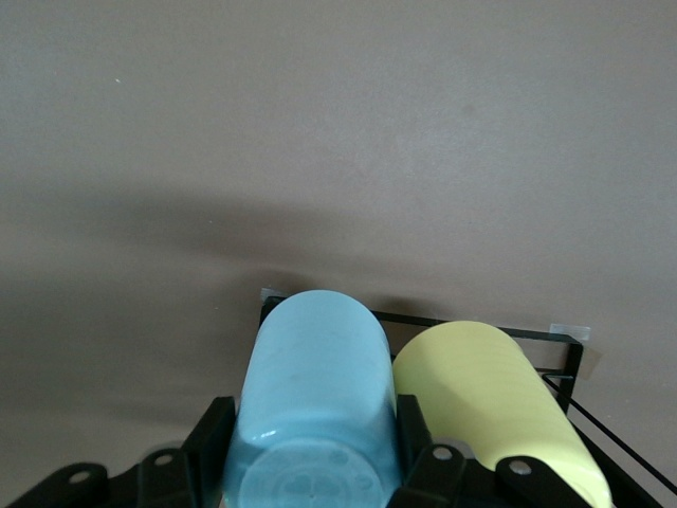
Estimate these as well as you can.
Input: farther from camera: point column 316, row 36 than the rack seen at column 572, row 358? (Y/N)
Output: N
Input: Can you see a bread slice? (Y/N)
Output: N
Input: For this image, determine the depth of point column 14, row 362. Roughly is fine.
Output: around 28 cm
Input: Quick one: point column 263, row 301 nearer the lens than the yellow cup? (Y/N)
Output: N
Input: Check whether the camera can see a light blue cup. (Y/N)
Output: Y
